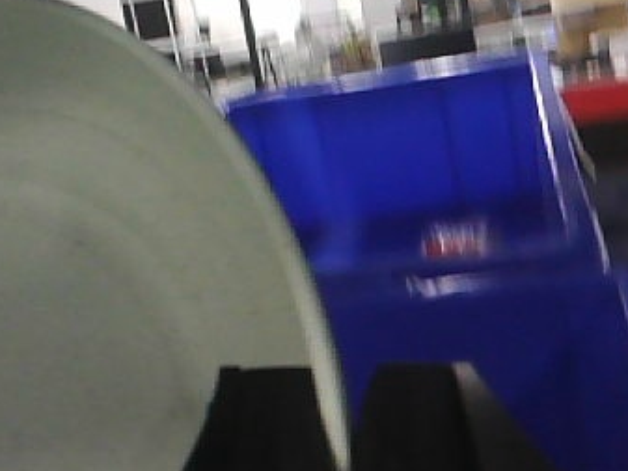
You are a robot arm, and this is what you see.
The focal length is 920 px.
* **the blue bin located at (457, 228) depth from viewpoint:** 91.9 cm
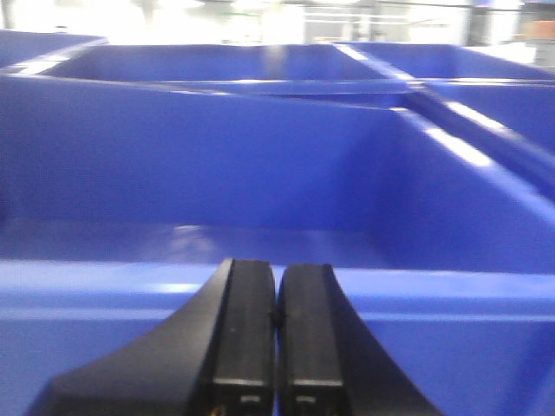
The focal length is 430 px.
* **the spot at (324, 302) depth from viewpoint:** 9.7 cm
